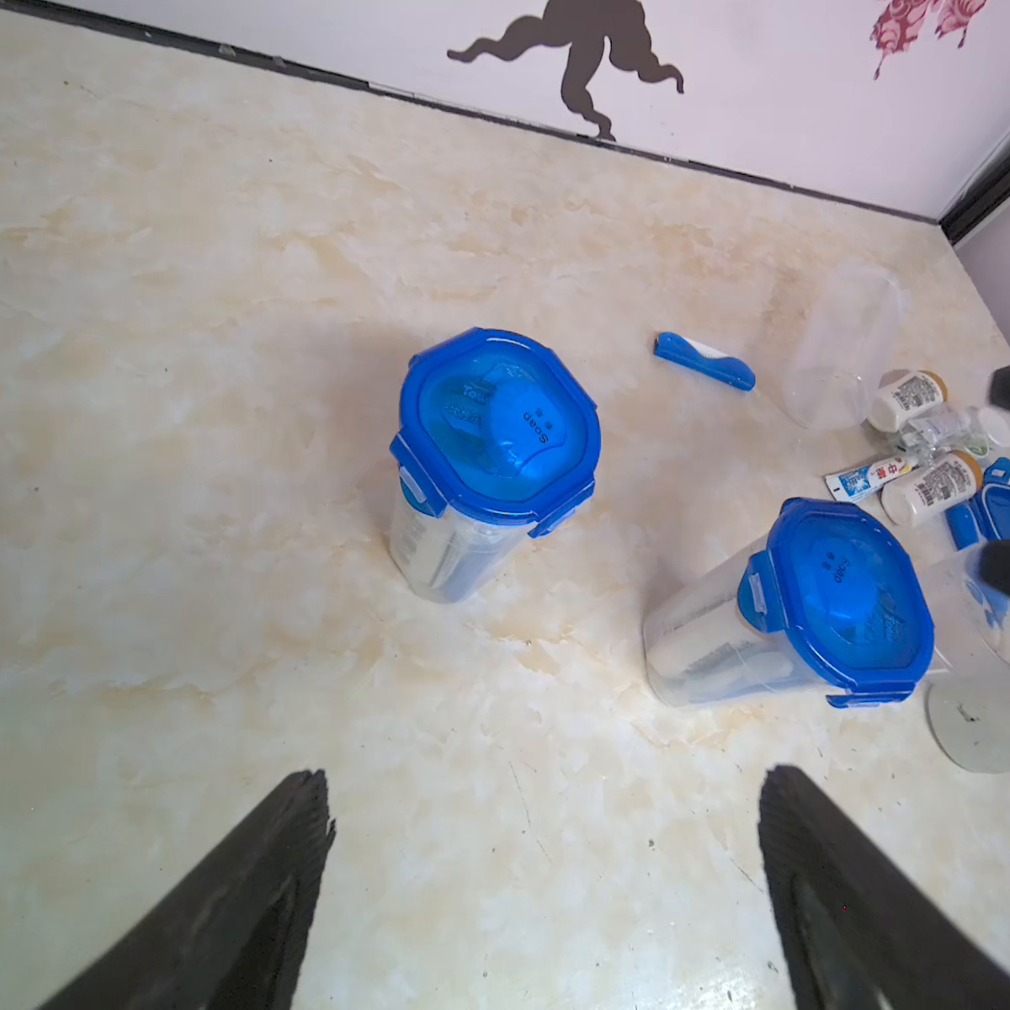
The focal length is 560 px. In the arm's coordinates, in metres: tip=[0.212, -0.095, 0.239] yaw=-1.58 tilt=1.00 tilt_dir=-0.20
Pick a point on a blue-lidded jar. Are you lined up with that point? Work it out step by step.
Blue-lidded jar: at (810, 612)
Where the gripper would land if lowered straight down: (408, 813)
Gap right in the image ≈ 0.144 m
Gap up in the image ≈ 0.068 m
Image right, in the arm's axes = (cos(yaw), sin(yaw)) = (cos(-1.58), sin(-1.58)) = (-0.009, -1.000)
Image up, in the arm's axes = (-sin(yaw), cos(yaw)) = (1.000, -0.009)
Move = gap right × image right + gap up × image up = 0.144 × (-0.009, -1.000) + 0.068 × (1.000, -0.009) = (0.067, -0.145) m
Target = tip + move = (0.212, -0.095) + (0.067, -0.145) = (0.279, -0.240) m
Distance to move = √(0.067² + (-0.145)²) = 0.160 m
Lined up (within 0.02 m)? 0.160 ≥ 0.02, so no
